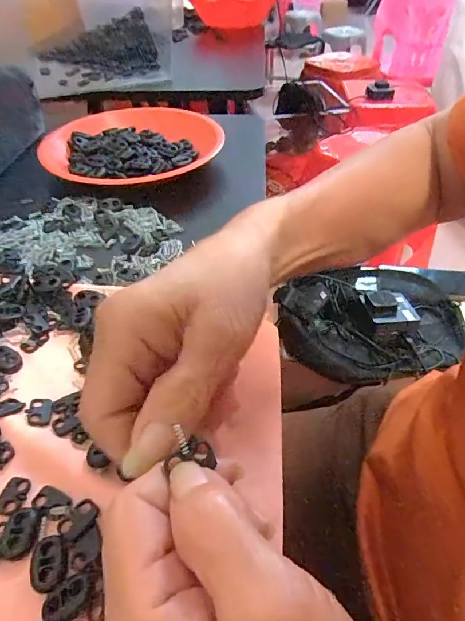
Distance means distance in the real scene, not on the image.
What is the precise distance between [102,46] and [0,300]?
2.102ft

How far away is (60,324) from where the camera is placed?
0.284m

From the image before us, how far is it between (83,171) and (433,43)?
2.126 meters

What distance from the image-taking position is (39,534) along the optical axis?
190mm

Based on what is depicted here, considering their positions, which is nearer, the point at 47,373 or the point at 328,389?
the point at 47,373

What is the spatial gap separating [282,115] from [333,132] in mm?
197

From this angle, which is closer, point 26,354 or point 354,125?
point 26,354

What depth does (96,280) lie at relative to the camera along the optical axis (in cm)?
32.2

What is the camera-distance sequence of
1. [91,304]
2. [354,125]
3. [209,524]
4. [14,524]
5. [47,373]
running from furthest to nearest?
[354,125] > [91,304] > [47,373] > [14,524] > [209,524]

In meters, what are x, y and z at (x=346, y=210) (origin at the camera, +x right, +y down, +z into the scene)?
(0.073, -0.064, 0.264)

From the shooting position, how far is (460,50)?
6.040 feet

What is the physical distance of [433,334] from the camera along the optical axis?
0.651 meters

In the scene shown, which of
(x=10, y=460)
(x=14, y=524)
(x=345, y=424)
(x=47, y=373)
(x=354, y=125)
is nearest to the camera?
(x=14, y=524)

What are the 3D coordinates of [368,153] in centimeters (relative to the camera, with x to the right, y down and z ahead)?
(10.1, -11.6, 30.8)

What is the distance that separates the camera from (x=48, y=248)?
13.68 inches

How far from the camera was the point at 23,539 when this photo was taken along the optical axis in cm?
18.8

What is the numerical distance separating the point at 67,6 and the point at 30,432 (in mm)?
1103

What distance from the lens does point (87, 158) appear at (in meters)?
0.426

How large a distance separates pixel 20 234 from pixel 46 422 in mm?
199

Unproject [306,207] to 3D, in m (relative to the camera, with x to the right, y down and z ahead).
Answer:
(0.042, -0.059, 0.236)

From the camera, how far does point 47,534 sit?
0.190 metres

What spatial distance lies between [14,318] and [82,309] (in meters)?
0.045

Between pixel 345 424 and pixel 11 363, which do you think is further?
pixel 345 424
